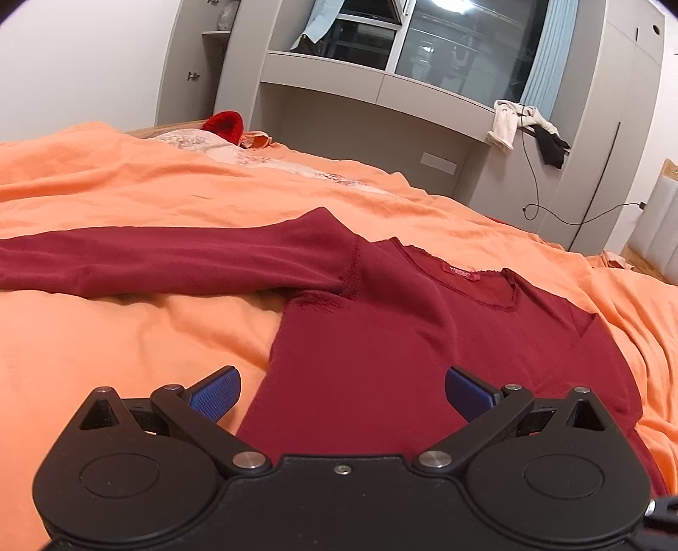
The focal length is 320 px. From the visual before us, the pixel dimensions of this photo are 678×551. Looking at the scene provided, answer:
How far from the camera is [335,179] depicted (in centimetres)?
79.5

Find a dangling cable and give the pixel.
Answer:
(551, 212)

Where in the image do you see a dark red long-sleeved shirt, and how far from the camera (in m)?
[381, 339], 0.258 m

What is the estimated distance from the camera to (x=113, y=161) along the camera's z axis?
1.349ft

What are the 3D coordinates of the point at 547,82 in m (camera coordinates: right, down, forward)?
(1.442, -1.467, 1.522)

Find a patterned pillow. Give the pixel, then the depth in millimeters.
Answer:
(254, 158), 845 millimeters

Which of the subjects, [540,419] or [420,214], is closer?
[540,419]

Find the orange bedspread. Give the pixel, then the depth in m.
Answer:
[127,339], 0.171 m

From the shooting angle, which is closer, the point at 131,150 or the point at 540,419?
the point at 540,419

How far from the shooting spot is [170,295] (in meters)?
0.224

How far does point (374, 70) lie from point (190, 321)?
1744 mm

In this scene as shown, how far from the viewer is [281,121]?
2.071m

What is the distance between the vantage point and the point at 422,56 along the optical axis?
1.936 metres

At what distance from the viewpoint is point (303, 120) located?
2.115 meters

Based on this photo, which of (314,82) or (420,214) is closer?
(420,214)

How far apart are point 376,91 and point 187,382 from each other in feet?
5.802

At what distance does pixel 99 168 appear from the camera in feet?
1.217

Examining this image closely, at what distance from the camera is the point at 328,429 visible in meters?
0.173

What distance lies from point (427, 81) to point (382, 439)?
8.623 ft

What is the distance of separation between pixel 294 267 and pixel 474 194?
1.681 metres

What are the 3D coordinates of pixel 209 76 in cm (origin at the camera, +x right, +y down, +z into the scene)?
(-93.1, -149.0, 169.3)
